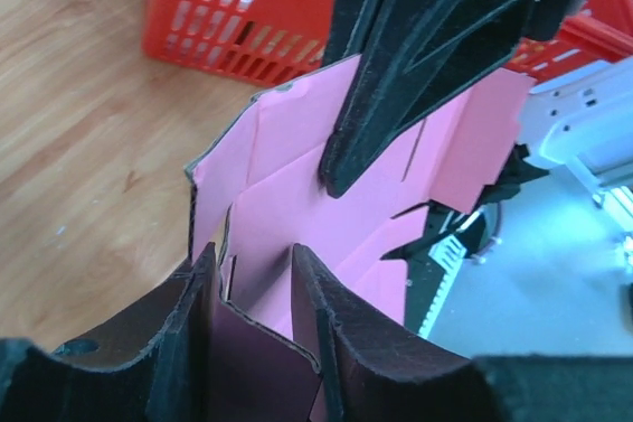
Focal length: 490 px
**The red basket at [239, 1] sits on which side of the fingers, left or right?**
left

**Looking down the gripper's axis, how far ahead of the tips is the red basket at [239, 1]? Give it in millimeters. Leave out the unit.**
289

